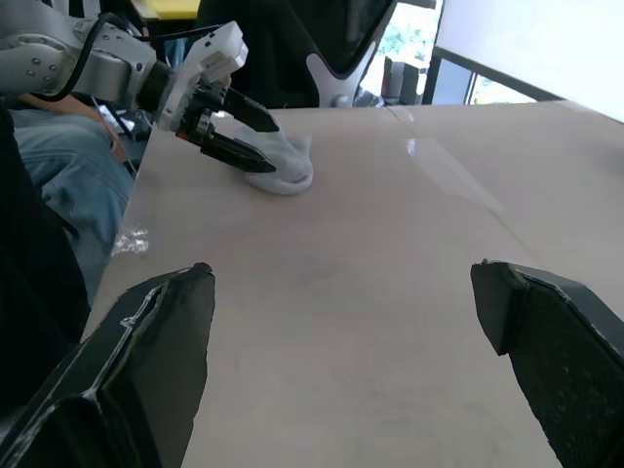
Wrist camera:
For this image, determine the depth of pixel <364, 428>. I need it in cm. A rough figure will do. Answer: Depth: 21 centimeters.
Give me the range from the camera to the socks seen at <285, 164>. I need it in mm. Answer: 428 millimeters, roughly.
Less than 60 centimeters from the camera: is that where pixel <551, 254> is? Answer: Yep.
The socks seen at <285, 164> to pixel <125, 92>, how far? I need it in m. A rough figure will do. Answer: ~0.17 meters
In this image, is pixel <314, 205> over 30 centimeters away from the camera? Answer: Yep.
